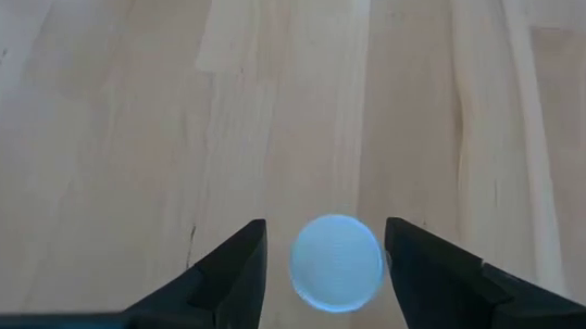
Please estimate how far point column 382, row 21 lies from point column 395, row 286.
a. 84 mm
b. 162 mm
b.
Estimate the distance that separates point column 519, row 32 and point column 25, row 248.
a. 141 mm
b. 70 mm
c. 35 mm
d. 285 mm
d.
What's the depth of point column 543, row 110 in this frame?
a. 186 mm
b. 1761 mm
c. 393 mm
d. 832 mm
a.
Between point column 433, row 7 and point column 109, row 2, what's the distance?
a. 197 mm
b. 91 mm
a.
